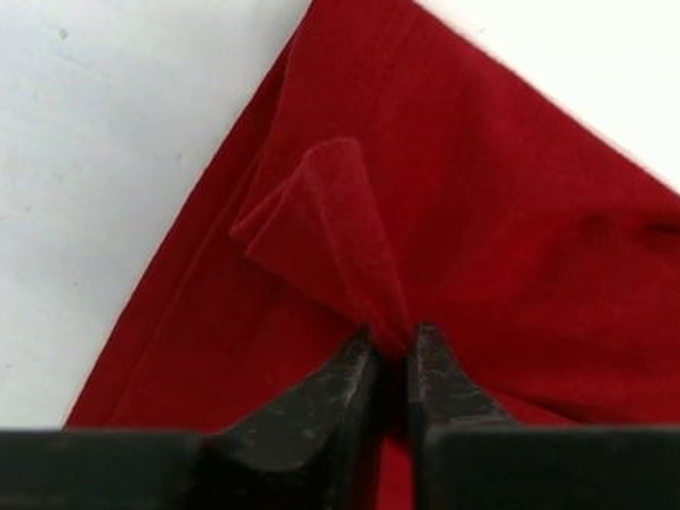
[request] how far do the fingers have to go forward to get to the red cloth at pixel <395, 187>
[reply] Around 1.6 in.
